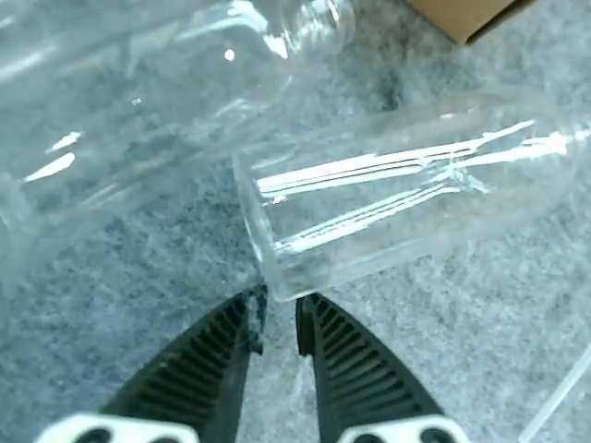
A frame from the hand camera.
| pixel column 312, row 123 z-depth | 5.4 inches |
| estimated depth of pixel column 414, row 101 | 5.6 inches |
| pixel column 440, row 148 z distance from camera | 5.5 inches |
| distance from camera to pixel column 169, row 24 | 5.1 inches |
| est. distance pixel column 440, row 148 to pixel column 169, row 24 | 3.7 inches |
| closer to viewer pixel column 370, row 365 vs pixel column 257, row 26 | Pixel column 370, row 365 |
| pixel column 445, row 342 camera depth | 5.6 inches |
